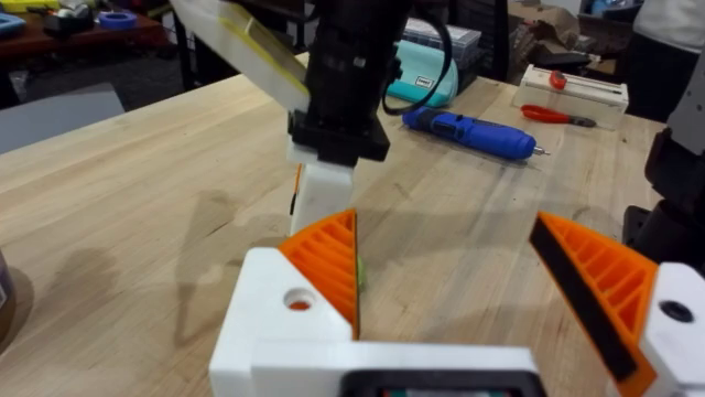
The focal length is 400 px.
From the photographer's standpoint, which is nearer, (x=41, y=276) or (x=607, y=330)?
(x=607, y=330)

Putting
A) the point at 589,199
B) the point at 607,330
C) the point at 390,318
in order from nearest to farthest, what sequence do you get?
the point at 607,330 < the point at 390,318 < the point at 589,199

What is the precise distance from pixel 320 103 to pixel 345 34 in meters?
0.046

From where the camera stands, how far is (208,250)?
15.65 inches

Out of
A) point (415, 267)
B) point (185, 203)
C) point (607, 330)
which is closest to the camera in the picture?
point (607, 330)

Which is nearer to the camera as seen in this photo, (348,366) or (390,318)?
(348,366)

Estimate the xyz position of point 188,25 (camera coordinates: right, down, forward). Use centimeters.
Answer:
(-9.8, -10.8, 24.5)

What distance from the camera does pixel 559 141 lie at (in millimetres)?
673

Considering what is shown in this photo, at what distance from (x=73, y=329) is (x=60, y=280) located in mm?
61

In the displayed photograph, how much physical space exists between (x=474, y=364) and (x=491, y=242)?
1.274 ft

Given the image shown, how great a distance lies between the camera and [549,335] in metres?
0.350

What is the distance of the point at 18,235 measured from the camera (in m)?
0.393

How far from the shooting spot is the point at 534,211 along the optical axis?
1.653 feet

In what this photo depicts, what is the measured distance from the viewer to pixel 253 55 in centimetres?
25.2

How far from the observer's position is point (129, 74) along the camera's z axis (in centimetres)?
245.3

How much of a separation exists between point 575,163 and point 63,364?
66.7 cm

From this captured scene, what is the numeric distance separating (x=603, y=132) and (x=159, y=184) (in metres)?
0.730

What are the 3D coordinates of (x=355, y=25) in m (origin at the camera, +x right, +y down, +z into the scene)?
(0.003, -0.103, 0.235)

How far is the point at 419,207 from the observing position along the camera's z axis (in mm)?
487

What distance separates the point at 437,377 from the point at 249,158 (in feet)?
1.640

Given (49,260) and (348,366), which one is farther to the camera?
(49,260)

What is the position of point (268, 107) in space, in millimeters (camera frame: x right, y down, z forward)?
(-138, -162, 685)

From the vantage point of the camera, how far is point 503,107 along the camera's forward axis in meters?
0.778
